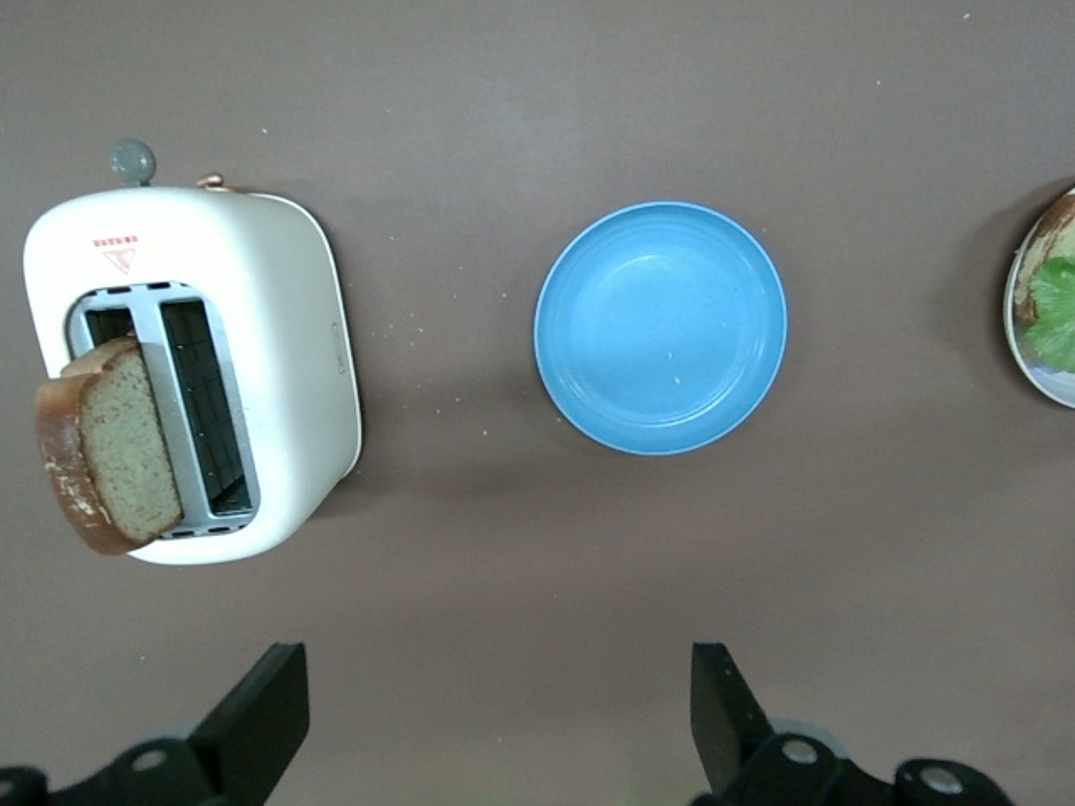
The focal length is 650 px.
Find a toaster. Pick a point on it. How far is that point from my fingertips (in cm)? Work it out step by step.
Where the fingertips would meet: at (502, 656), depth: about 16.4 cm
Toaster: at (219, 276), depth: about 35.5 cm
Forward = object depth - fingertip depth = 35.5 - 16.4 = 19.1 cm
Right of the fingertips: about -16.7 cm
Down from the fingertips: about -13.6 cm
Straight-line distance = sqrt(forward^2 + right^2 + down^2) = sqrt(19.1^2 + (-16.7)^2 + (-13.6)^2) = 28.8 cm
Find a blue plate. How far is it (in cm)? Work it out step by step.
Location: (662, 309)
Edge pixels: (534, 328), (786, 328)
Size in the image = 786 - 534 = 252 px
Actual size: about 19.9 cm
Distance from the camera = focal length * actual size / size in the image = 650 * 19.9 / 252 = 51.3 cm
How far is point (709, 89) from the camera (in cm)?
48.7
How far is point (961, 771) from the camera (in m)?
0.095
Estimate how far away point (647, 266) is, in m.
0.511
